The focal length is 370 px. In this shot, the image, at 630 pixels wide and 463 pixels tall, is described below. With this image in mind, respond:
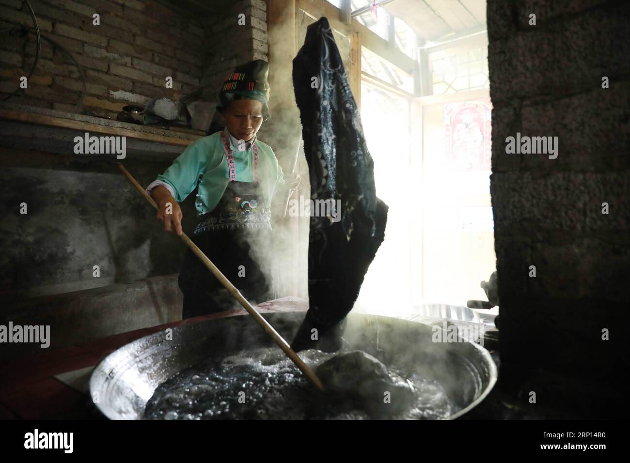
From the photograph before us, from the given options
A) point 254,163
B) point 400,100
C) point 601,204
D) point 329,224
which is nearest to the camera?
point 601,204

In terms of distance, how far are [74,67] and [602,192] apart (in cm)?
537

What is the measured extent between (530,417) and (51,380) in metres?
1.91

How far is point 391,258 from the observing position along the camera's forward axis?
937 centimetres

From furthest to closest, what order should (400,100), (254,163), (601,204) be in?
(400,100) → (254,163) → (601,204)

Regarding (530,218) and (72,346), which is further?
(72,346)

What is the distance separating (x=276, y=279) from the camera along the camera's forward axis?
5191 mm

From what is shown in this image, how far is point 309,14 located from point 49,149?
3.76 meters

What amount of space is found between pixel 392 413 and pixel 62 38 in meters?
5.27

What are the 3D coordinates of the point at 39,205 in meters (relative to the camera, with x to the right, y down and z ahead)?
(-3.08, -0.30, 4.19)

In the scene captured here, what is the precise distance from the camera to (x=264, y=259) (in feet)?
13.7

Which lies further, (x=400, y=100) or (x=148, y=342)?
(x=400, y=100)

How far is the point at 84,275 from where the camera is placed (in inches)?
179

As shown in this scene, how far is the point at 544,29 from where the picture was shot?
55.3 inches

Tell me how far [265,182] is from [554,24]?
291 cm

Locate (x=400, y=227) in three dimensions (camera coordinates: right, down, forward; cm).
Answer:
(218, -9, 959)

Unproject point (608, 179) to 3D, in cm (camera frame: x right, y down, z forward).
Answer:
(101, -18, 129)

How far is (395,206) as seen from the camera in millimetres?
9484

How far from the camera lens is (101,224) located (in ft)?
15.4

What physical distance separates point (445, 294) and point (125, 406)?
28.9 feet

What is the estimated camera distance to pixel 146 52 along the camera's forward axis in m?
5.11

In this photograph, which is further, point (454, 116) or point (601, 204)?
point (454, 116)

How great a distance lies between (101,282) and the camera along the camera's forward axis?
15.4 feet
